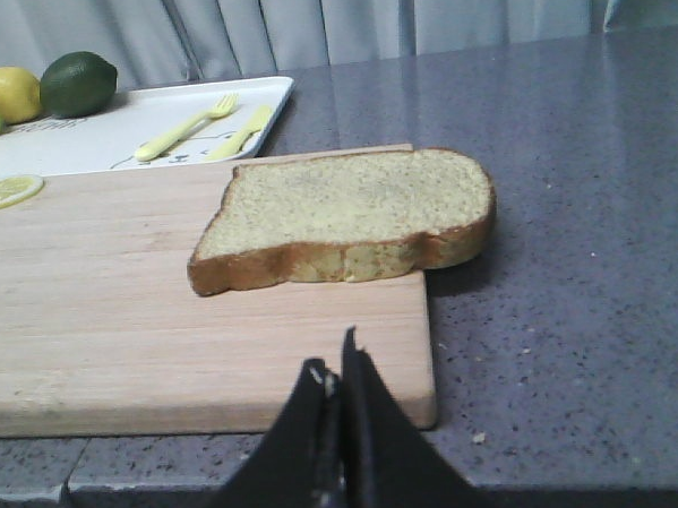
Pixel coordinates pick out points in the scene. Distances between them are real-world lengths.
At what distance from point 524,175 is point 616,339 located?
16.2 cm

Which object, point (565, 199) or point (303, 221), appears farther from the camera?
point (565, 199)

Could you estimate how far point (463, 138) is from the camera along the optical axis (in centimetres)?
42.9

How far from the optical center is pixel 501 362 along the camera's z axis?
0.708 feet

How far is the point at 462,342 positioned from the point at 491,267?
0.060m

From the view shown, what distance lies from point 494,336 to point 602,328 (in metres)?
0.042

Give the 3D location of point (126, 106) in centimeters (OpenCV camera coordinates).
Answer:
(-24.8, -17.1, 64.6)

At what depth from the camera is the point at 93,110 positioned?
24.71 inches

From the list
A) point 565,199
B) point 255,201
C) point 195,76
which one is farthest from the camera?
point 195,76

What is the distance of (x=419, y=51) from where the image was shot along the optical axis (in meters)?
0.704

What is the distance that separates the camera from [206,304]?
248mm

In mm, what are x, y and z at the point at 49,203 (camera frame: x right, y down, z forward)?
(-197, -35, 378)

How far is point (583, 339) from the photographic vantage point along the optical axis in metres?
0.221

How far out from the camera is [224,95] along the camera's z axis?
62.0 cm

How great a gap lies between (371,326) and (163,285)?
4.28 inches

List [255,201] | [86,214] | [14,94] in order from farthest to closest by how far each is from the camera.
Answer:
1. [14,94]
2. [86,214]
3. [255,201]

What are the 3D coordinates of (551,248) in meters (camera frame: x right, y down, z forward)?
(0.107, -0.003, 0.281)

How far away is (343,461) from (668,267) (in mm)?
217

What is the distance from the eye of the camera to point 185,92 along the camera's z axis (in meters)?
0.655

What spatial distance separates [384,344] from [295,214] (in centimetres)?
9.2

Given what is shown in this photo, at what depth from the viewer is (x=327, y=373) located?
0.103 meters

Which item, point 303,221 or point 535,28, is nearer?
point 303,221

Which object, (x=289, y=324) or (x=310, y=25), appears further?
(x=310, y=25)
